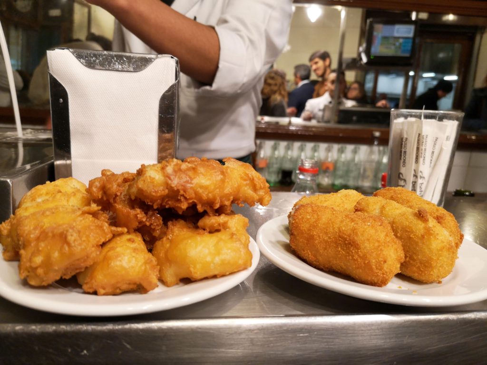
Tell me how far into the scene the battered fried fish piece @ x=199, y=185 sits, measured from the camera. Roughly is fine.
36 cm, roughly.
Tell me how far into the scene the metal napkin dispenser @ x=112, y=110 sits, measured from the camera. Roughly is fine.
49 cm, roughly.
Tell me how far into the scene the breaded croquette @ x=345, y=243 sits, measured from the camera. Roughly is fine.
38 cm, roughly.
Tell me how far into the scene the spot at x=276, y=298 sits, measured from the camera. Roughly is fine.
36 cm, roughly.
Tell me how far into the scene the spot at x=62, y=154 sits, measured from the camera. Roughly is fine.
49 cm, roughly.
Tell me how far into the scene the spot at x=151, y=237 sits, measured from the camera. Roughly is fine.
37 cm, roughly.
